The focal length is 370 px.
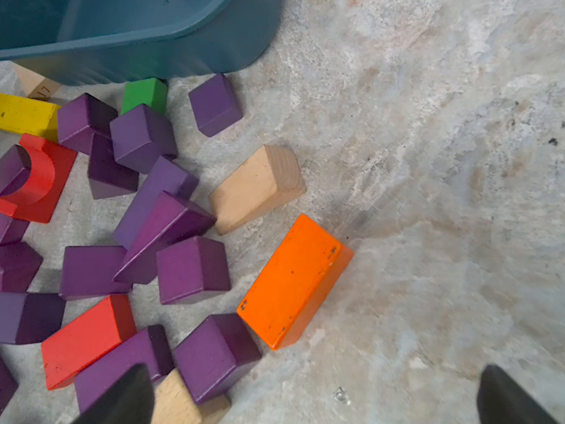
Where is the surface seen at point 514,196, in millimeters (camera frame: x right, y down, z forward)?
(135, -8, 202)

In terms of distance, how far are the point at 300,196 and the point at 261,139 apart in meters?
0.052

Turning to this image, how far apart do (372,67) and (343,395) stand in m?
0.197

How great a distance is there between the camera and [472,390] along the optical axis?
19.6cm

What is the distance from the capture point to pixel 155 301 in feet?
0.936

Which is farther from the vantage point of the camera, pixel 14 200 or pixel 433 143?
pixel 14 200

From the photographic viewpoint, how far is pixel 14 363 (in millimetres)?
323

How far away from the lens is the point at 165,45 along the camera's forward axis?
24.5 cm

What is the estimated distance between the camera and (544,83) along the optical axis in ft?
0.670

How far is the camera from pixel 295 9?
0.283 meters

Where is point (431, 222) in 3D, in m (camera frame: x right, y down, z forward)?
(0.090, 0.006, 0.217)

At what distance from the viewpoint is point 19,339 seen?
0.939 ft

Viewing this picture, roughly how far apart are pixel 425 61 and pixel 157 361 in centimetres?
25.6

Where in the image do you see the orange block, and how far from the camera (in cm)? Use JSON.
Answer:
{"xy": [292, 281], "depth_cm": 21.4}

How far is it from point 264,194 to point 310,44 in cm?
11.7

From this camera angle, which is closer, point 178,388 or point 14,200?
point 178,388

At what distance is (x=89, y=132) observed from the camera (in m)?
0.300

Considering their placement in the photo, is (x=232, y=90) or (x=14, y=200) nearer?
(x=232, y=90)
